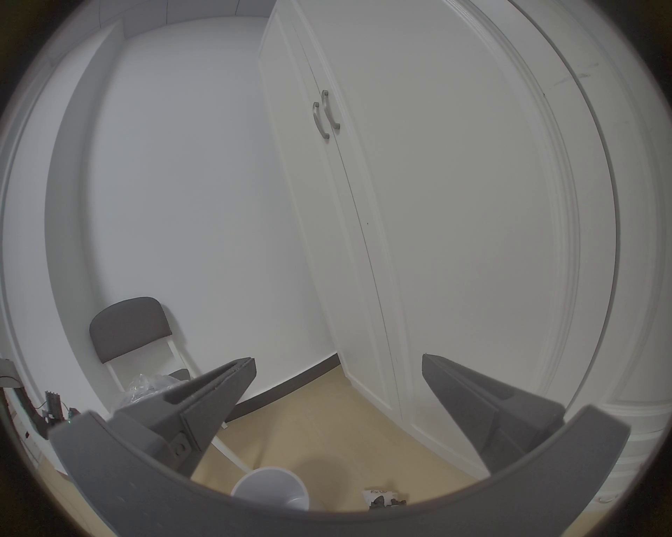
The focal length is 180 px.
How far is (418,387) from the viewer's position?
1.241 feet

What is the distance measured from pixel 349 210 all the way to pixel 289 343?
79.8 centimetres

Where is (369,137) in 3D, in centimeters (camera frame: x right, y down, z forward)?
(6.0, -23.2, 27.0)

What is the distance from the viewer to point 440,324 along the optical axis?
281 millimetres

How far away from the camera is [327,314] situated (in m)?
0.756

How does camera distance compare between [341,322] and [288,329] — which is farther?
[288,329]

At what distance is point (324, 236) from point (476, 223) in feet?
1.343

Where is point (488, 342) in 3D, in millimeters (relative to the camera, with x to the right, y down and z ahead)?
(229, 109, 209)

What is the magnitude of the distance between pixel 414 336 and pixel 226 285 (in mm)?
794

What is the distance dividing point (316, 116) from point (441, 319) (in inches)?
19.89

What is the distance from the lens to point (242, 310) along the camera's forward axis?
0.800 metres

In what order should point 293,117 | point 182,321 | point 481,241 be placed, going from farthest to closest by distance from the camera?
point 182,321 → point 293,117 → point 481,241

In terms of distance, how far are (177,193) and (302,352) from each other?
104.2 cm

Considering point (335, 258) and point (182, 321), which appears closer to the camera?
point (335, 258)

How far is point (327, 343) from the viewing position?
1.037m

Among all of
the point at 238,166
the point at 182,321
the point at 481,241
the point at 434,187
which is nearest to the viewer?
the point at 481,241

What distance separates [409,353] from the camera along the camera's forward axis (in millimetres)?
374

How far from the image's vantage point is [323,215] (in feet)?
1.639

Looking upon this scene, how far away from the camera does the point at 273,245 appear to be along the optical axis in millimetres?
867

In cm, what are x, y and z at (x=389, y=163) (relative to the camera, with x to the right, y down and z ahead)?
(8.8, -17.4, 26.2)

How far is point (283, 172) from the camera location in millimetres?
649

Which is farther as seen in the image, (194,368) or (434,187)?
(194,368)

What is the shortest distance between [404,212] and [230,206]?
804 millimetres
